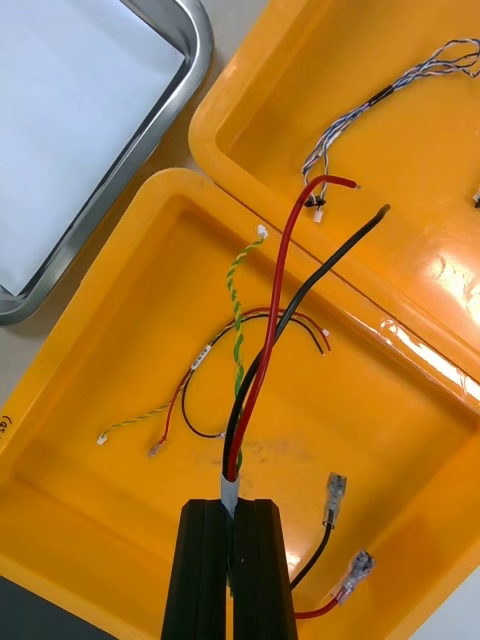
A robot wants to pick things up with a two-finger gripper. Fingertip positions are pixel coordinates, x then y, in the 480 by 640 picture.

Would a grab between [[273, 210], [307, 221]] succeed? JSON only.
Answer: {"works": true}

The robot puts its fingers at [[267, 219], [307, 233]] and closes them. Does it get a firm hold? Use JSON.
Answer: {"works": true}

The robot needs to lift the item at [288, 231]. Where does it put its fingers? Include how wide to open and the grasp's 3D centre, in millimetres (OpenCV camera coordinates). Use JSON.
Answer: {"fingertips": [[264, 229], [300, 244]], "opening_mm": 23, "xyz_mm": [29, -47, 225]}

